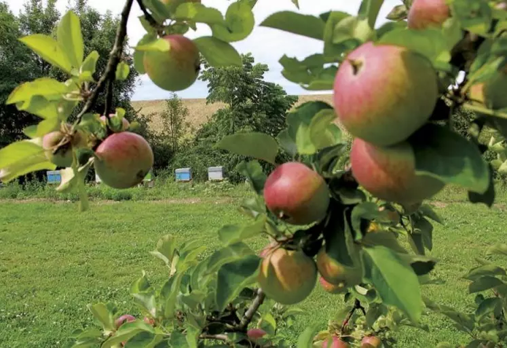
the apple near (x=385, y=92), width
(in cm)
about 7.4 cm
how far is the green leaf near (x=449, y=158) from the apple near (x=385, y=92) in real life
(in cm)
about 7.0 cm
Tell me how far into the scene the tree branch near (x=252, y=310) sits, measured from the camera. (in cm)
about 85.1 cm
